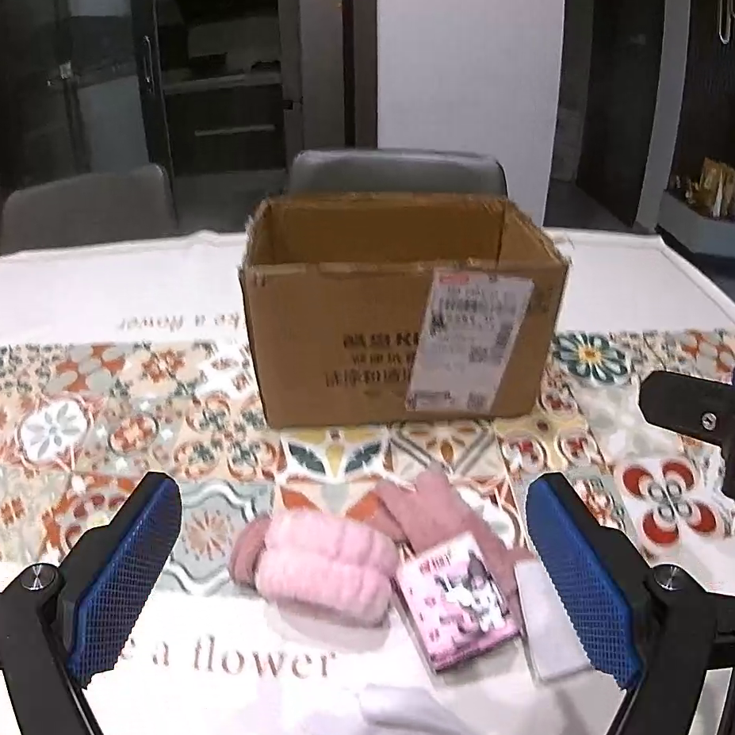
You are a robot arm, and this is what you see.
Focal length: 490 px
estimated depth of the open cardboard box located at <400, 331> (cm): 35
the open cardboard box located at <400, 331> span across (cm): 23
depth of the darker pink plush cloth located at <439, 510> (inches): 12
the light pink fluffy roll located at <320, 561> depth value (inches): 10
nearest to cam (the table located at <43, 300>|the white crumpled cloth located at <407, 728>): white crumpled cloth
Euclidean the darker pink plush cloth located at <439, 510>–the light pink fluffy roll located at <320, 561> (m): 0.11
